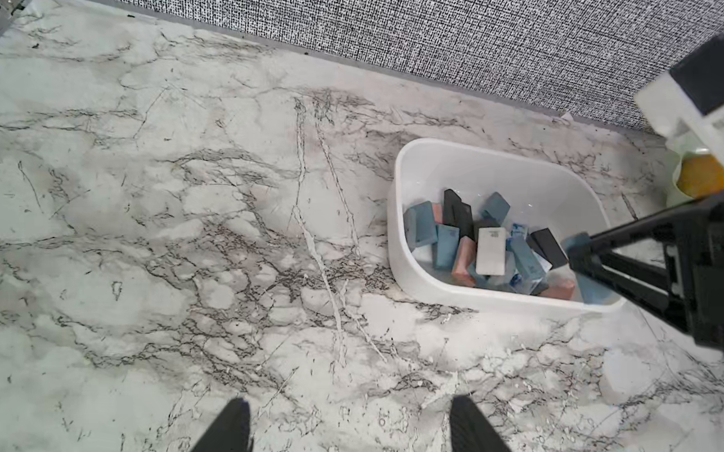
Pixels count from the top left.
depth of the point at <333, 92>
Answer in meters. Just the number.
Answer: 0.481
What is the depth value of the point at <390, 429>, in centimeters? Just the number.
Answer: 32.2
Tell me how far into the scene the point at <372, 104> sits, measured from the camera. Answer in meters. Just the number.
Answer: 0.491
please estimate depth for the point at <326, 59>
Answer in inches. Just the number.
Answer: 19.9
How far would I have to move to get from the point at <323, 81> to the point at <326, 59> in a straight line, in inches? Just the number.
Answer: 1.7
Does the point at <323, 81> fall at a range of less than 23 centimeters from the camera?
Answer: no
